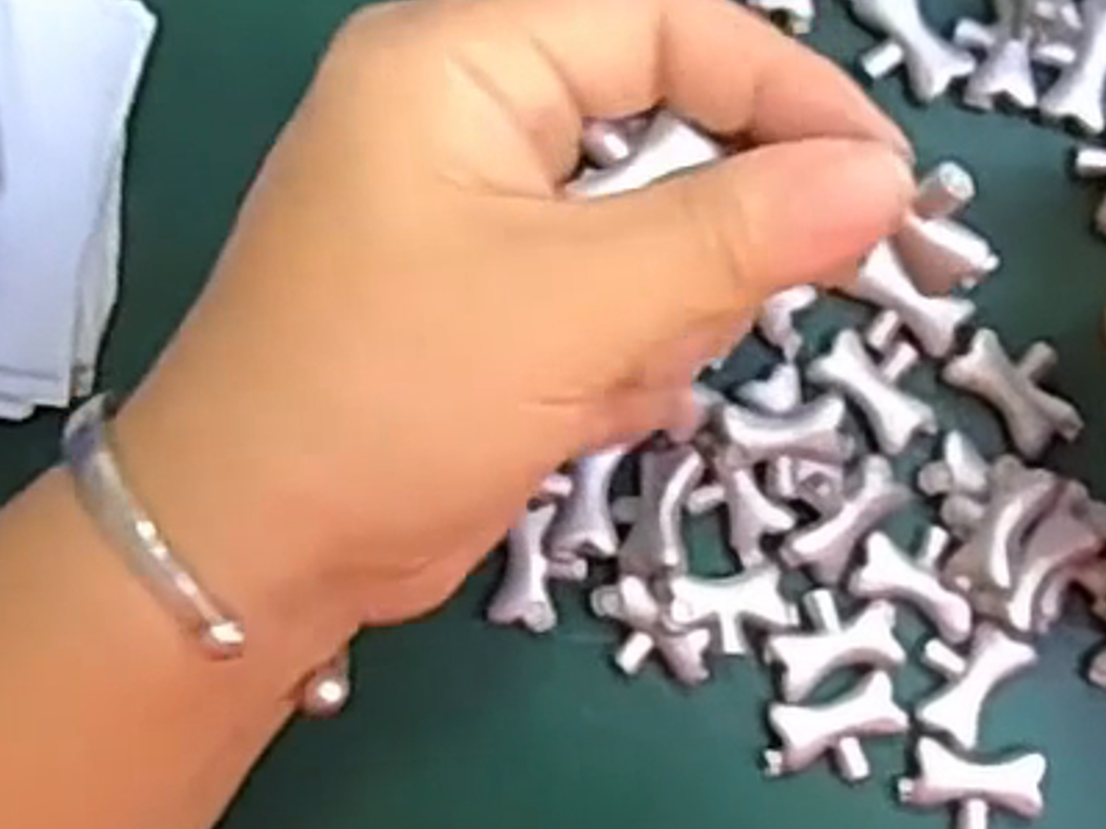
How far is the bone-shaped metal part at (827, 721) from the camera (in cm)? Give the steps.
Opposite edges: (765, 724), (908, 724)
True size ≈ 2.6 cm
Size in the image = 908 - 765 = 143 px
Focal length ≈ 1680 px
Distance from the camera = focal length * true size / size in the image = 1680 * 2.6 / 143 = 30.5 cm
